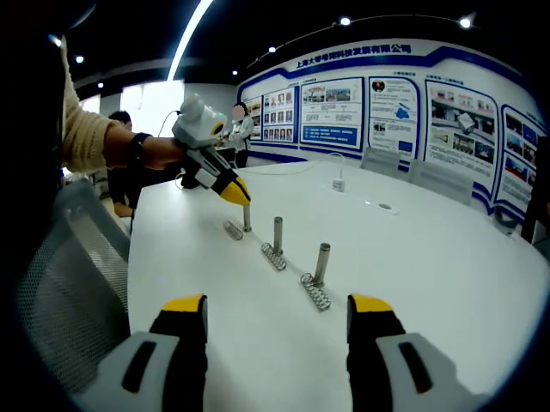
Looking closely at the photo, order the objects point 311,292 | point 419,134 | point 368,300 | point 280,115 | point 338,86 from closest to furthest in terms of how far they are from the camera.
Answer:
point 368,300
point 311,292
point 419,134
point 338,86
point 280,115

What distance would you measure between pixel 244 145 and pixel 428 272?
258.9 cm

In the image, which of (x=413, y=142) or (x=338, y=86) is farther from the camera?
(x=338, y=86)

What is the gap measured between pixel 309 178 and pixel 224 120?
0.51 metres

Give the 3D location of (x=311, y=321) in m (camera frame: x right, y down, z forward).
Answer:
(0.034, 0.110, 0.156)

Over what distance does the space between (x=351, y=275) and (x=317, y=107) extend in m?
2.77

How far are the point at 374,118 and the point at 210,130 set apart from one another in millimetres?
2229

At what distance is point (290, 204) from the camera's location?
0.45 metres

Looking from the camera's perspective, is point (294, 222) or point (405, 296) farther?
point (294, 222)

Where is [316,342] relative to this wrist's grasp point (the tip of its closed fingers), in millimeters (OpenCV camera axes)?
(32, 59, 8)

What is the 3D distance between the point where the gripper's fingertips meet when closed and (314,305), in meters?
0.07

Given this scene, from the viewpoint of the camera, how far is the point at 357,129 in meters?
2.01

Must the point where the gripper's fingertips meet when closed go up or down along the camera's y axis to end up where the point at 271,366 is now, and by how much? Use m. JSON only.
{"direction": "down", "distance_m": 0.068}

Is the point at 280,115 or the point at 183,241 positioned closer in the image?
the point at 183,241

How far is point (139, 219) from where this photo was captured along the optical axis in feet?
1.14

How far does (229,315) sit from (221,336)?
1.06 inches

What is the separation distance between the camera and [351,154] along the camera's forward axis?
7.201 feet

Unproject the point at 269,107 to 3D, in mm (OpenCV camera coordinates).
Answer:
(-173, -2108, 3216)

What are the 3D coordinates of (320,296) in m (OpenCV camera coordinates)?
(0.047, 0.092, 0.179)

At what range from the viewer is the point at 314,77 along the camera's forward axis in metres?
2.19

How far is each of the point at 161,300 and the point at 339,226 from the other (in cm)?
32.7

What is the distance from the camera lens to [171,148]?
9.08 inches

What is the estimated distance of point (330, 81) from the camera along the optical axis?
2017mm

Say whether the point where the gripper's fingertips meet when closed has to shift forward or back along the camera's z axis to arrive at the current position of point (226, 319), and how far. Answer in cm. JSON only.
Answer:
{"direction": "forward", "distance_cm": 2.9}

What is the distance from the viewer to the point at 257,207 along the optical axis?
0.43 meters

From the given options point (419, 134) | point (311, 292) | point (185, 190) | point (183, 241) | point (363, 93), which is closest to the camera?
point (311, 292)

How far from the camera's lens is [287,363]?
0.11 meters
